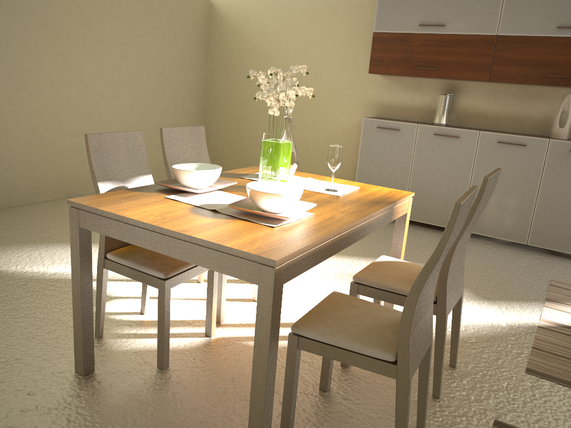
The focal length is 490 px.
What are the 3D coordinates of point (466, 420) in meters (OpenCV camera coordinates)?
(0.76, 0.87, 2.09)

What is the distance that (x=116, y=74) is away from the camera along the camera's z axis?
5.22m

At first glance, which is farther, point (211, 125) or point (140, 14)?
point (211, 125)

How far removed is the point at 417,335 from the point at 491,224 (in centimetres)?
332

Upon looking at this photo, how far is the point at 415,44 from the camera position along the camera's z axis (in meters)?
4.71

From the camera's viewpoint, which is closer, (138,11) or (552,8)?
(552,8)

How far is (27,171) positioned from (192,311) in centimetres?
273

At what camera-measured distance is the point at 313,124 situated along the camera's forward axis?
579 centimetres

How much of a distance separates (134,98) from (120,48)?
0.54 m

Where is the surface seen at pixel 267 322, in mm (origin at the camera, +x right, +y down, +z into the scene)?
(-56, 345, 1574)

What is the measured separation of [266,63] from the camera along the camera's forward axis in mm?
5970

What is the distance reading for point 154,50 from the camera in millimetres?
5602

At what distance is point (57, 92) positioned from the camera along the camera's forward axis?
469 centimetres

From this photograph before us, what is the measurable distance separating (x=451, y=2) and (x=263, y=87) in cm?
298

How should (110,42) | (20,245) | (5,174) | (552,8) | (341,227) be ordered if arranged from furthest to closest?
(110,42) → (5,174) → (552,8) → (20,245) → (341,227)

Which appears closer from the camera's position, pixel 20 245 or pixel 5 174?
pixel 20 245

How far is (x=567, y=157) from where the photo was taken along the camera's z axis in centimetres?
423

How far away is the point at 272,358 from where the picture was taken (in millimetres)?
1625

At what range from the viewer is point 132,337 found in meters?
2.51

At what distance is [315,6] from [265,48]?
30.9 inches

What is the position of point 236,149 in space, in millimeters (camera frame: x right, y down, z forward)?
(-635, -846, 6437)

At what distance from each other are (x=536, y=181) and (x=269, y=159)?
3065 mm

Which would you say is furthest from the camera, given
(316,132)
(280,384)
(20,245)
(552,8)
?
(316,132)
